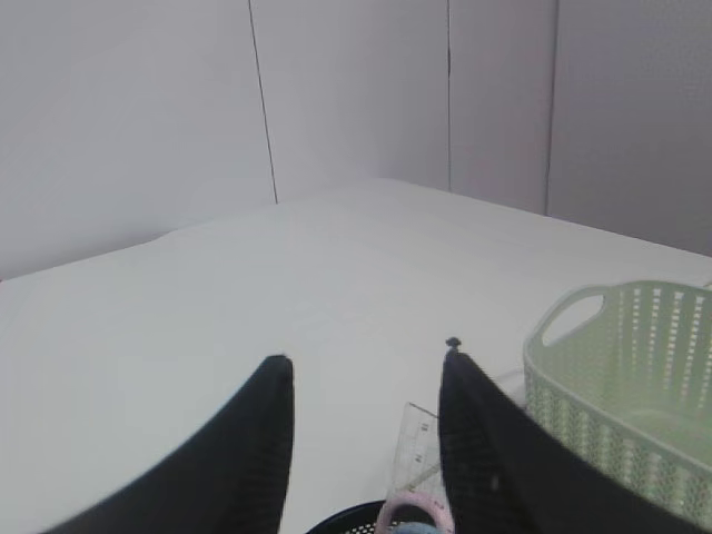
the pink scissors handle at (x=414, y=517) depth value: 18.9 cm
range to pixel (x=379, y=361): 47.0 cm
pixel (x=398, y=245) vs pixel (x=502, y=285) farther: pixel (x=398, y=245)
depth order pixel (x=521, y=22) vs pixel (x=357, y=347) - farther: pixel (x=521, y=22)
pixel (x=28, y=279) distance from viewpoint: 69.8 cm
